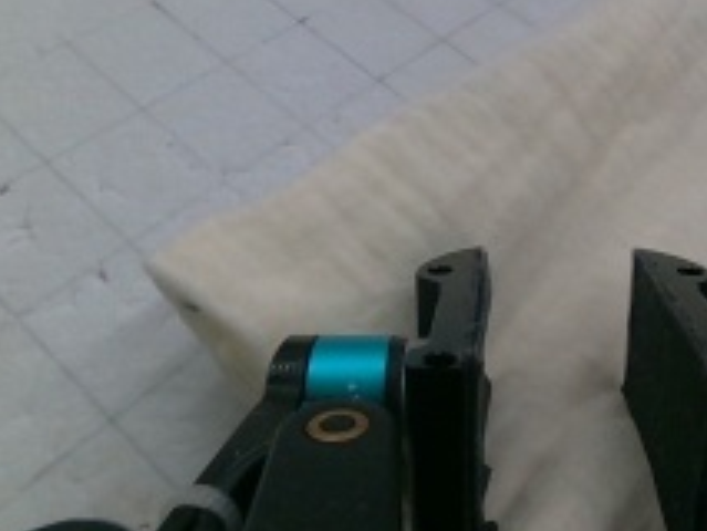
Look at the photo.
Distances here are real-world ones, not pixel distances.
measured distance the spot at [662, 21] to the spot at [24, 220]:
0.14 metres
deeper of the spot at [662, 21] and the spot at [343, 379]:
the spot at [662, 21]
the spot at [350, 423] depth (from camera):
0.07 metres
shallower of the spot at [360, 423] and the spot at [24, 220]:
the spot at [360, 423]
lens-to-spot at [539, 243] distance:
0.12 metres
distance camera to the spot at [71, 31]:
0.16 metres
